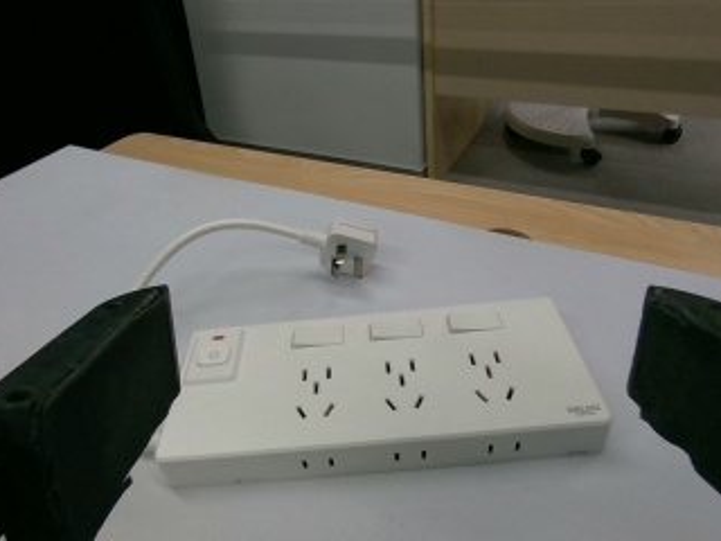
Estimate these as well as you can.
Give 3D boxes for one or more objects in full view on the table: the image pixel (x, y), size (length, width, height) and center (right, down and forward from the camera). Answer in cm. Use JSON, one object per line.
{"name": "white power strip", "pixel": [492, 382], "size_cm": [20.7, 8.2, 2.7], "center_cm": [0.9, 6.4, 25.9]}

